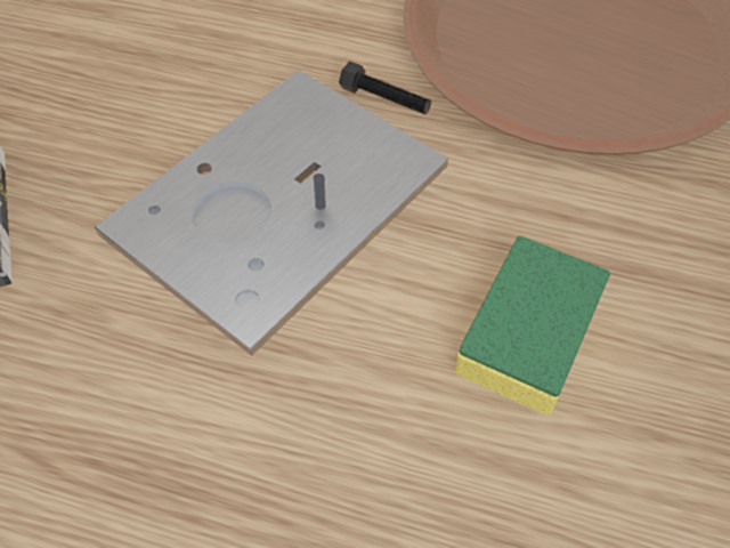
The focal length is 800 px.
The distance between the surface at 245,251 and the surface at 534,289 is 0.176 m.
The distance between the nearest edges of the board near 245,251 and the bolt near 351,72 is 0.007 m.
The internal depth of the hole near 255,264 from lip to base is 0.006 m.
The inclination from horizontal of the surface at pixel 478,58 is 0°.
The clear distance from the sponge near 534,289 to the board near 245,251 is 0.078 m.
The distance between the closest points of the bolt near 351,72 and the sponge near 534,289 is 0.133 m.
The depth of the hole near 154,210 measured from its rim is 0.006 m.
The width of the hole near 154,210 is 0.008 m.
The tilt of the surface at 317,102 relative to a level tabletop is 0°.
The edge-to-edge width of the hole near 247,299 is 0.015 m.
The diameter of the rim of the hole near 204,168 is 0.011 m.
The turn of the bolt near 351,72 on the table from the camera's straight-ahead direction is 61°.
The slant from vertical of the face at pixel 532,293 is 90°.
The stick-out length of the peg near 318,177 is 0.027 m.
